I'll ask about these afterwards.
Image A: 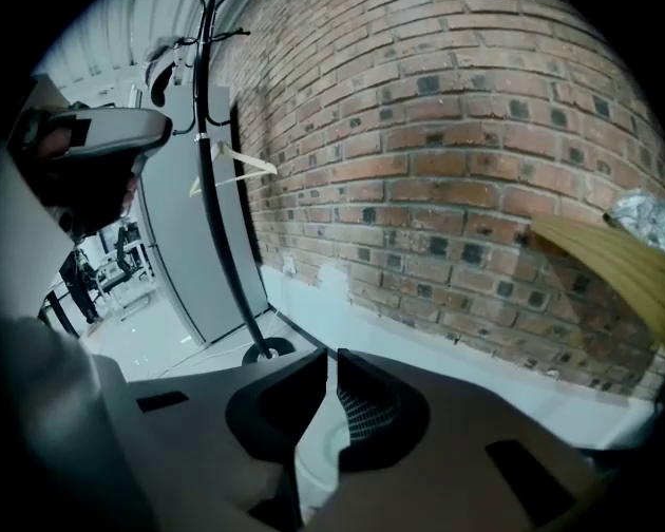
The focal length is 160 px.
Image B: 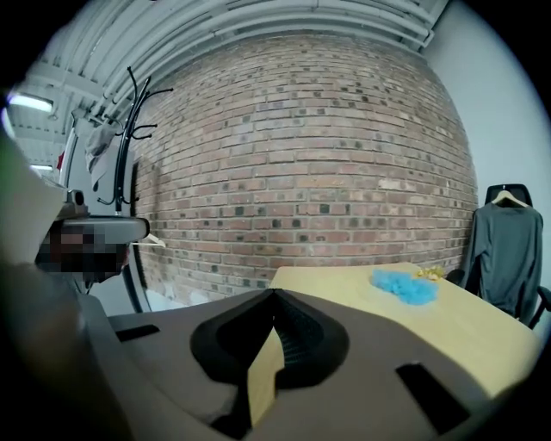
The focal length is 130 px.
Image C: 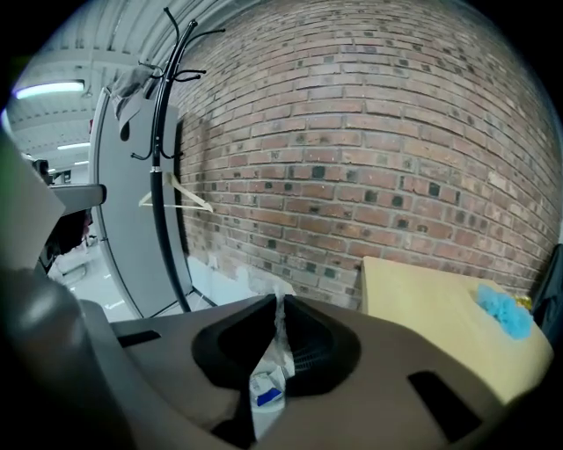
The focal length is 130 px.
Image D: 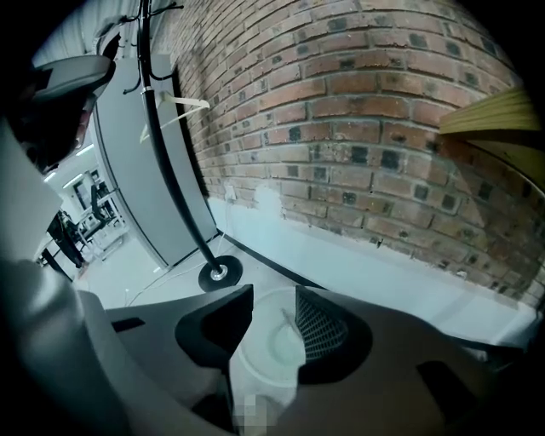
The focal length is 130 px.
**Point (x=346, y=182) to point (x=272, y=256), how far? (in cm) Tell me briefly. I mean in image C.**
About 41.5 cm.

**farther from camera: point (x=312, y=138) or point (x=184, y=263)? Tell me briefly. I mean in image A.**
Farther: point (x=184, y=263)

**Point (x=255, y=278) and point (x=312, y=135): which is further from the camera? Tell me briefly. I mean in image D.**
point (x=255, y=278)

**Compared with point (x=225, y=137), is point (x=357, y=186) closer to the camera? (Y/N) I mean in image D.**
Y

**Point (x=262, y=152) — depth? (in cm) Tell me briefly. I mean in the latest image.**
44.4 cm, roughly.

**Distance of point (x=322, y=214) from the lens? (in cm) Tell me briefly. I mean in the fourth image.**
That's 42.0 cm.

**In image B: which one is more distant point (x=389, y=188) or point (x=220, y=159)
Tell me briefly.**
Point (x=220, y=159) lies farther out.

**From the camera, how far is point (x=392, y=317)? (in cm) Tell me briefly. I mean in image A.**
Looks like 47.7 cm.

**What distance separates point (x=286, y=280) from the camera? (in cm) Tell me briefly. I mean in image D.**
I'd estimate 66.9 cm.

